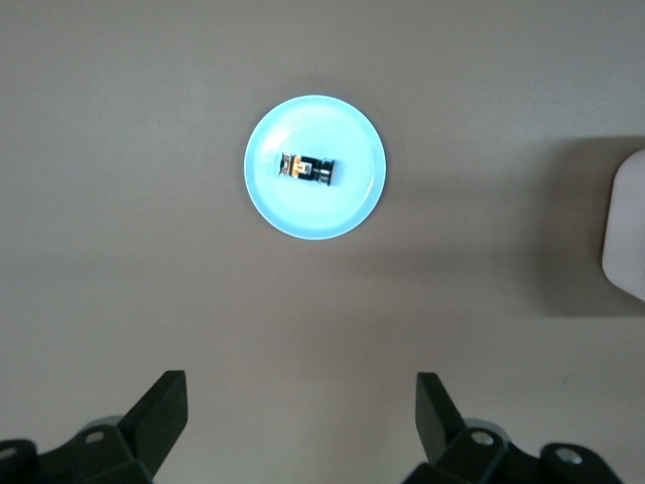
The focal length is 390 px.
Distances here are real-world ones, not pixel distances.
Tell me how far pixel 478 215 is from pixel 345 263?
19.8 centimetres

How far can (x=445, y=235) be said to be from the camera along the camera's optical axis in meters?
0.55

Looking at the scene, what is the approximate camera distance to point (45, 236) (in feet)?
1.81

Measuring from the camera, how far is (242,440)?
625 mm

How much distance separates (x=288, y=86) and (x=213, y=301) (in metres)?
0.32

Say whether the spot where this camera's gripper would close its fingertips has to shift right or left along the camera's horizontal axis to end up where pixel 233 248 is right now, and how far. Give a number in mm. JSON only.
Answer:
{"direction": "left", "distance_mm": 121}

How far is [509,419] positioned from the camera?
0.62m

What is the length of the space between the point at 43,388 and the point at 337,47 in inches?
26.28

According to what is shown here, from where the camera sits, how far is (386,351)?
1.935 ft

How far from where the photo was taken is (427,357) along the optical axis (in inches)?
23.32

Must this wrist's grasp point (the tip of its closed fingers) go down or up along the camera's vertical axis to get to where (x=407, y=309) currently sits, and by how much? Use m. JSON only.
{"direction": "down", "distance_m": 0.030}

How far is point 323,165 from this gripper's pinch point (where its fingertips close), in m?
0.37

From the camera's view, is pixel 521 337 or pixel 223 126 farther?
pixel 521 337

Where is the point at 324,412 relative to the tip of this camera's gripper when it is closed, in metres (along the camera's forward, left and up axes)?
(0.449, -0.008, -0.200)

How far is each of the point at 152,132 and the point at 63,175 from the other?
14.1cm

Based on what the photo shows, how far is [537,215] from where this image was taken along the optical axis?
544 millimetres

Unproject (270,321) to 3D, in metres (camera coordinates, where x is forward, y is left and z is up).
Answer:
(0.579, 0.082, -0.111)

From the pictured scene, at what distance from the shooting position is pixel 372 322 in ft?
1.90

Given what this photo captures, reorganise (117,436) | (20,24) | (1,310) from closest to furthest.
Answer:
(117,436) → (20,24) → (1,310)

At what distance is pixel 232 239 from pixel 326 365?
236mm

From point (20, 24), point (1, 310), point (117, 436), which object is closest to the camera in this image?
point (117, 436)

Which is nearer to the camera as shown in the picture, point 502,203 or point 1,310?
point 502,203

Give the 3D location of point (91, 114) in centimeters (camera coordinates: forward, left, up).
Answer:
(51.5, 31.2, 17.5)

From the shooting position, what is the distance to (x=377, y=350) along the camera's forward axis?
0.59 m

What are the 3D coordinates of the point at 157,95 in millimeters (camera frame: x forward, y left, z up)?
(509, 221, 198)

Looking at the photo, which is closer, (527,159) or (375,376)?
(527,159)

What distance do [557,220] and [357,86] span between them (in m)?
0.34
